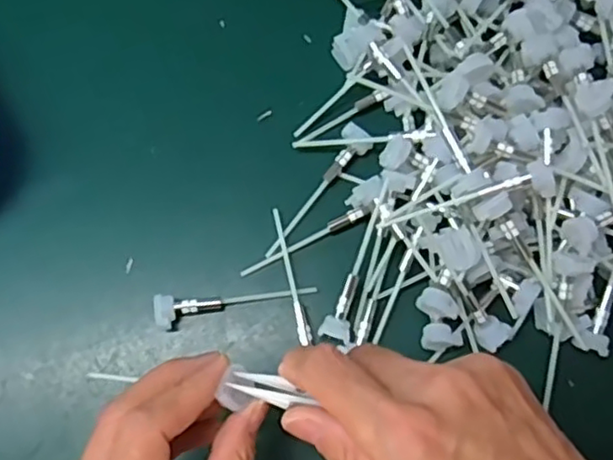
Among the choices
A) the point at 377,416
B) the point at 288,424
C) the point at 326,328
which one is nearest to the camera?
the point at 377,416

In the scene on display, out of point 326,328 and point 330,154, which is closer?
point 326,328

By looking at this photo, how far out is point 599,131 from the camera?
0.325 meters

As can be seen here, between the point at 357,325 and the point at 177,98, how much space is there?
176 millimetres

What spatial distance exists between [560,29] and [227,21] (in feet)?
0.647

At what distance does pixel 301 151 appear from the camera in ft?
1.225

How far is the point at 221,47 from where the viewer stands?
0.408 m

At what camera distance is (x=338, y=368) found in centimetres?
23.7

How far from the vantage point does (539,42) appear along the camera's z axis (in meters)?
0.347

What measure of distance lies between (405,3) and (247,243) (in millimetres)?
168

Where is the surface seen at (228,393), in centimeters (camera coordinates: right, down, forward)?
(-3.1, 6.5, 26.1)

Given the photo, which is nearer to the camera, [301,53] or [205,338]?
[205,338]

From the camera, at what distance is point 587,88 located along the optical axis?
12.83 inches

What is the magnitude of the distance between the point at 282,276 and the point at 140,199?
9.5 cm

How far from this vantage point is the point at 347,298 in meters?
0.340

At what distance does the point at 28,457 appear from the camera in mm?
340

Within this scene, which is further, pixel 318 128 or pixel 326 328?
pixel 318 128

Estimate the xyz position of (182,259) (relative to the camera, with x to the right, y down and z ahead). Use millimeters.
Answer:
(-69, 16, 365)

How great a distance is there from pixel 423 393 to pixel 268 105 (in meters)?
0.219

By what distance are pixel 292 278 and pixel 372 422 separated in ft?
0.462

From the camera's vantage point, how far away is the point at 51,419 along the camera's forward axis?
0.344 meters

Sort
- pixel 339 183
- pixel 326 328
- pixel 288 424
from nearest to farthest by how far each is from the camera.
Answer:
pixel 288 424 → pixel 326 328 → pixel 339 183

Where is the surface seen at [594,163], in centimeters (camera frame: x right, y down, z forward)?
(14.2, -3.3, 32.2)
